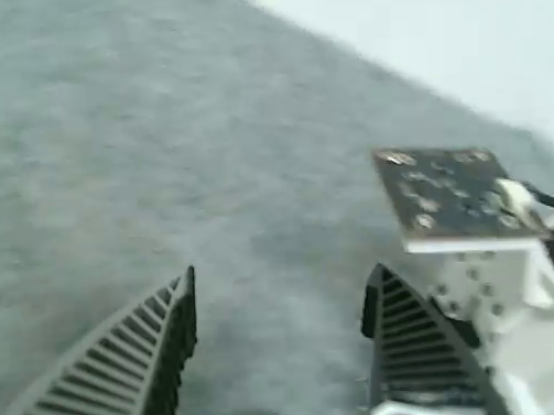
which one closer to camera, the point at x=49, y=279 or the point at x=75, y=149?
The point at x=49, y=279.
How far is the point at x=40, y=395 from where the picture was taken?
0.081m.
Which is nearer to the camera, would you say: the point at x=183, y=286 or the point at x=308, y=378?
The point at x=183, y=286.
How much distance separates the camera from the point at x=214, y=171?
0.246m.
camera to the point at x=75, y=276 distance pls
0.184m.
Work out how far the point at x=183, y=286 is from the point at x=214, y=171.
0.132m.
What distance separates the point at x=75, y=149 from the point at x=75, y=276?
0.056m.
